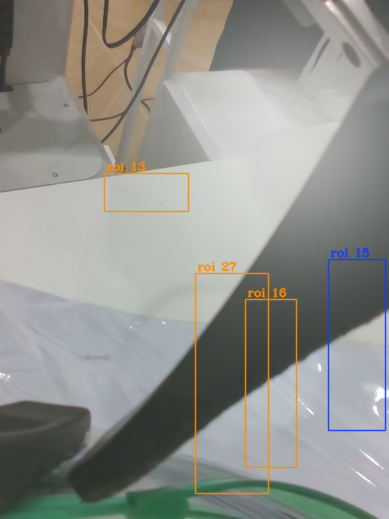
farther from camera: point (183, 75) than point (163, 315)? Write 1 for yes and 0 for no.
1
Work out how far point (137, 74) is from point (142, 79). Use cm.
1.8
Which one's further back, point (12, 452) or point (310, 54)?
point (310, 54)
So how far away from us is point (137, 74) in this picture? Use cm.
109.4
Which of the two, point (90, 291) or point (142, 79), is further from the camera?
point (142, 79)
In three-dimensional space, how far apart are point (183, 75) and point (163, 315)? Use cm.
85.8
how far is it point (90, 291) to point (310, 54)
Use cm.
106.9
